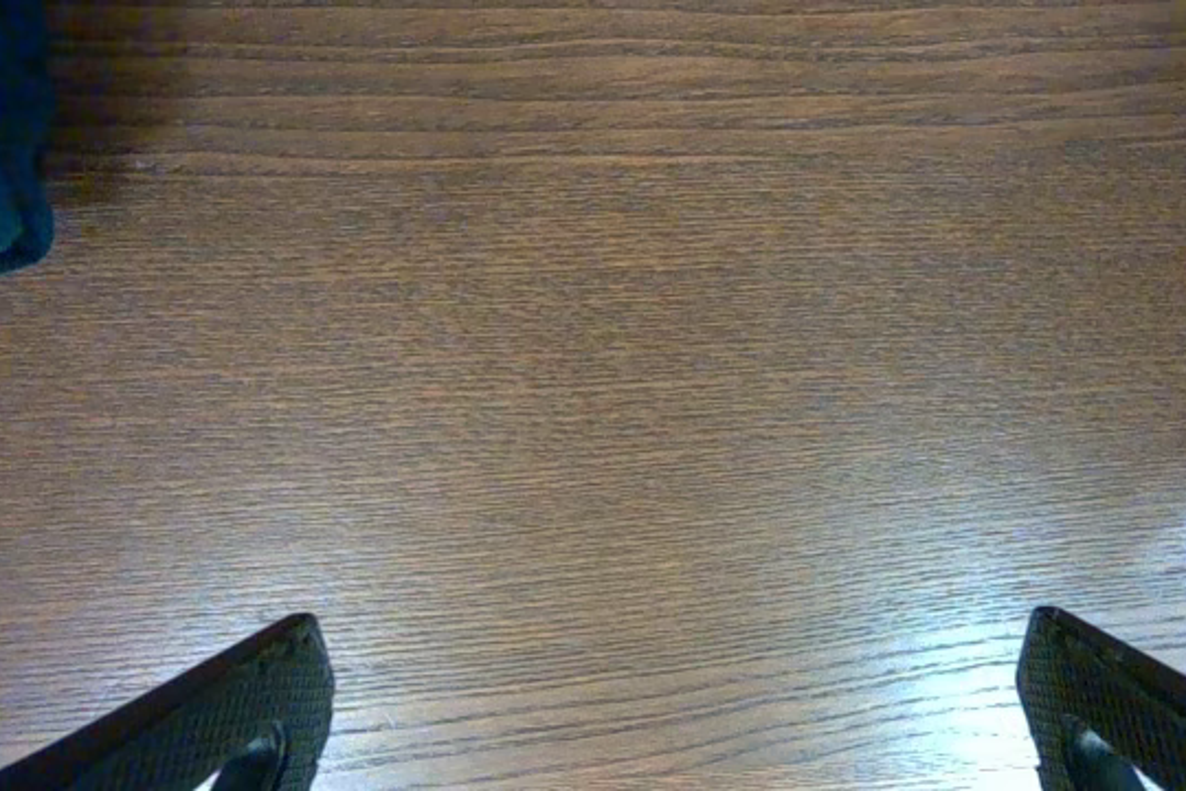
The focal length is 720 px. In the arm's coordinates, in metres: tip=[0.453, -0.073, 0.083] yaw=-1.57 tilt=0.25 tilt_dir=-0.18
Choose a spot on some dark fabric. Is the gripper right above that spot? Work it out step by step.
Dark fabric: pixel (12, 40)
Going straight down, the gripper lands at: (661, 457)
Error right in the image ≈ -0.130 m
Error up in the image ≈ 0.090 m
Image right, in the arm's axes = (cos(yaw), sin(yaw)) = (cos(-1.57), sin(-1.57)) = (0.001, -1.000)
Image up, in the arm's axes = (-sin(yaw), cos(yaw)) = (1.000, 0.001)
Move = error right × image right + error up × image up = -0.130 × (0.001, -1.000) + 0.090 × (1.000, 0.001) = (0.090, 0.130) m
Goal = tip + move = (0.453, -0.073) + (0.090, 0.130) = (0.543, 0.057) m
Distance to move = √(0.090² + 0.130²) = 0.158 m
Lined up (within 0.02 m)? 0.158 ≥ 0.02, so no
